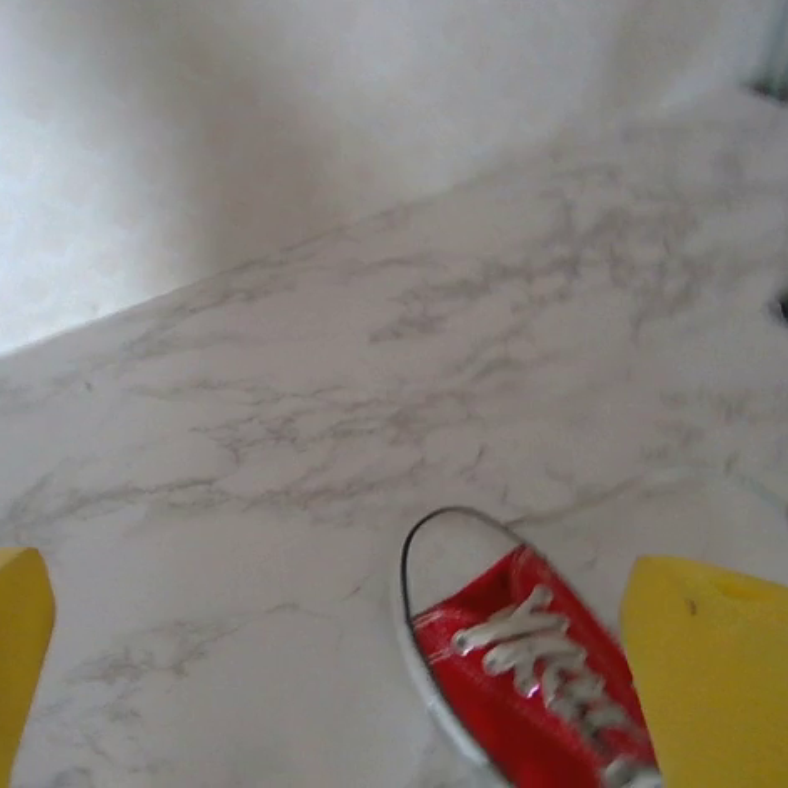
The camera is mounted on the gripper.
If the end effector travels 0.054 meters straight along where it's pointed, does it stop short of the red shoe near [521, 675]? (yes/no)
yes
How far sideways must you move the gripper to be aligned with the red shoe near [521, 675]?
0.080 meters right.
